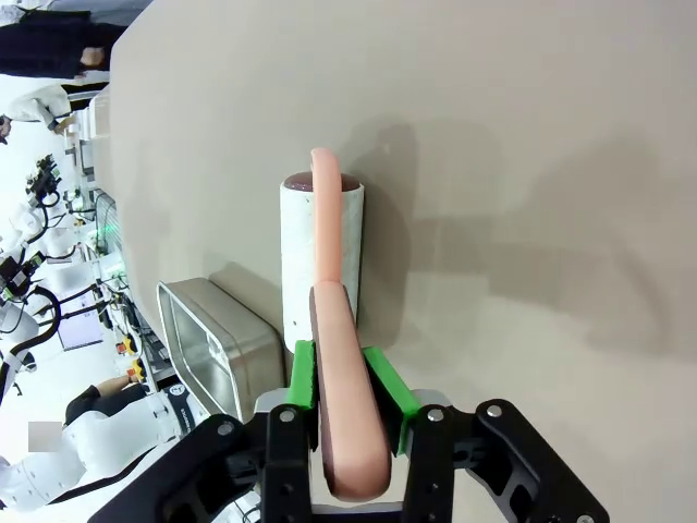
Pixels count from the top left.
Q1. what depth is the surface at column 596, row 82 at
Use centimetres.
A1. 12.1 centimetres

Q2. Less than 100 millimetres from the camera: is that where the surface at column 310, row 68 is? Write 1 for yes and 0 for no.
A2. 0

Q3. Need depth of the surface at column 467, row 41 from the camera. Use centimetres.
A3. 15.6 centimetres

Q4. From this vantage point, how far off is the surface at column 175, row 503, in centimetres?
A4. 7.8 centimetres

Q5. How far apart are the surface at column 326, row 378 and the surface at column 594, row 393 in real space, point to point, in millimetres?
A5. 124 millimetres

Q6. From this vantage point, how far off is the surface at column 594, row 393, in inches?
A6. 6.0 inches

